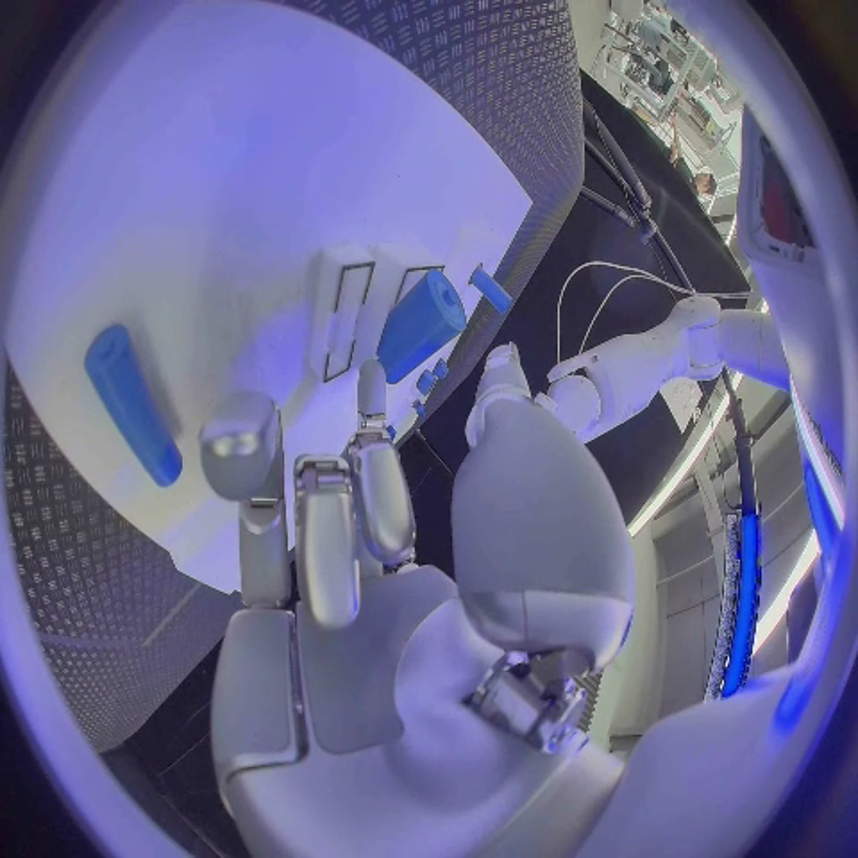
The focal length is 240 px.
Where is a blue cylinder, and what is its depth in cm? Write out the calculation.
Position in the image: (422, 322)
Endpoints: (378, 354), (457, 292)
Apparent size = sqrt((457 - 378)^2 + (354 - 292)^2) = 100 px
True size ≈ 5.1 cm
Distance = focal length * true size / apparent size = 240 * 5.1 / 100 = 12.2 cm
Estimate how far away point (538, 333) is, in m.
0.702
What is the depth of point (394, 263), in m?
0.100
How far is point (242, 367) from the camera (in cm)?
8.2
